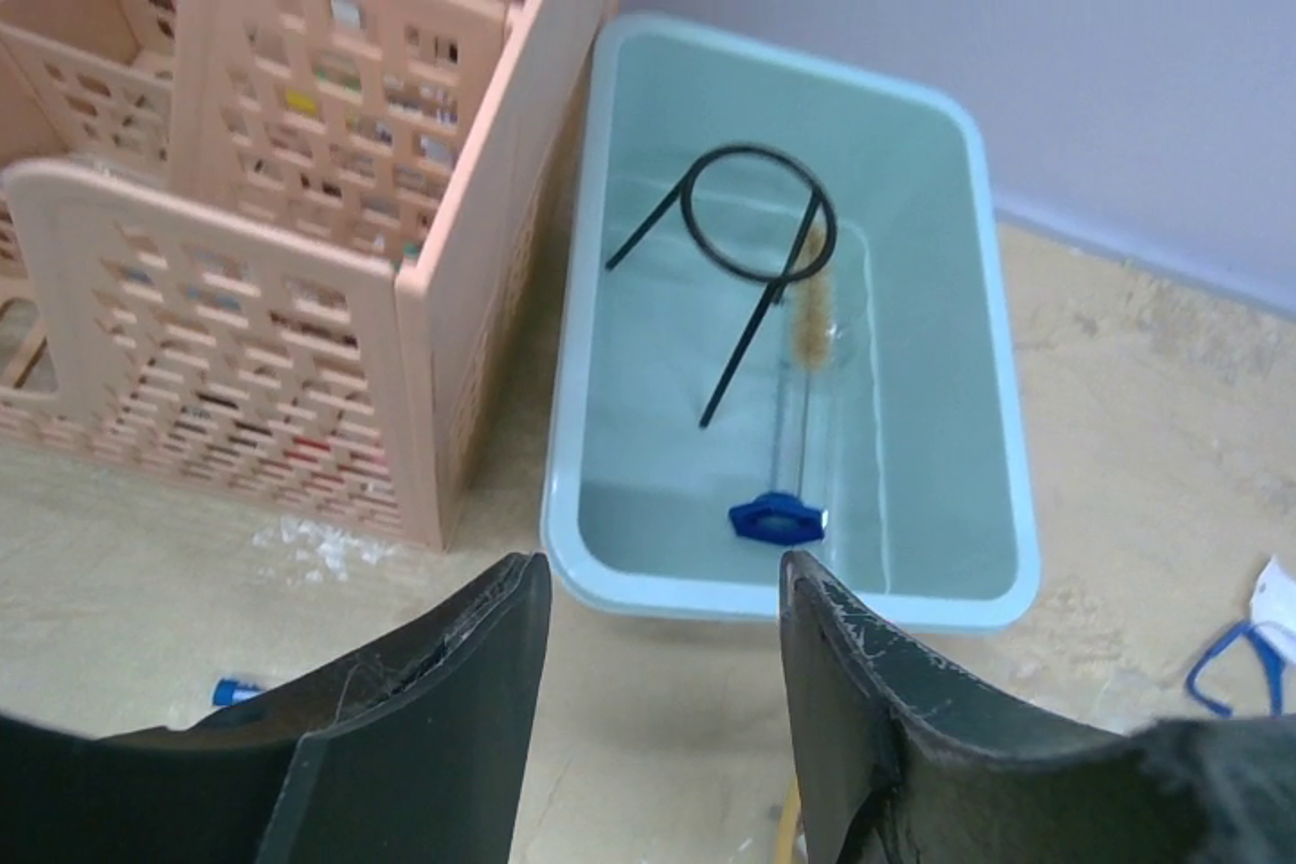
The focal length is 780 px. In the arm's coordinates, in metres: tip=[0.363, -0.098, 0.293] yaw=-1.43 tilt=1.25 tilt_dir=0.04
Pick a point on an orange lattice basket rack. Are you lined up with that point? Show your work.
Orange lattice basket rack: at (288, 270)
Where the gripper would land if lowered straight down: (530, 693)
Offset right in the image ≈ -0.081 m
Offset up in the image ≈ 0.064 m
Image right, in the arm's axes = (cos(yaw), sin(yaw)) = (cos(-1.43), sin(-1.43)) = (0.140, -0.990)
Image up, in the arm's axes = (-sin(yaw), cos(yaw)) = (0.990, 0.140)
Move = offset right × image right + offset up × image up = -0.081 × (0.140, -0.990) + 0.064 × (0.990, 0.140) = (0.052, 0.089) m
Goal = tip + move = (0.363, -0.098) + (0.052, 0.089) = (0.415, -0.009) m
Length of the move = √(0.052² + 0.089²) = 0.103 m
Lined up (within 0.02 m)? 0.103 ≥ 0.02, so no
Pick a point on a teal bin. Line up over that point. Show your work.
Teal bin: at (992, 360)
Where the gripper would land if lowered straight down: (530, 693)
Offset right in the image ≈ 0.193 m
Offset up in the image ≈ 0.144 m
Image right, in the arm's axes = (cos(yaw), sin(yaw)) = (cos(-1.43), sin(-1.43)) = (0.140, -0.990)
Image up, in the arm's axes = (-sin(yaw), cos(yaw)) = (0.990, 0.140)
Move = offset right × image right + offset up × image up = 0.193 × (0.140, -0.990) + 0.144 × (0.990, 0.140) = (0.170, -0.171) m
Goal = tip + move = (0.363, -0.098) + (0.170, -0.171) = (0.533, -0.269) m
Length of the move = √(0.170² + (-0.171)²) = 0.241 m
Already lined up (within 0.02 m)? 0.241 ≥ 0.02, so no
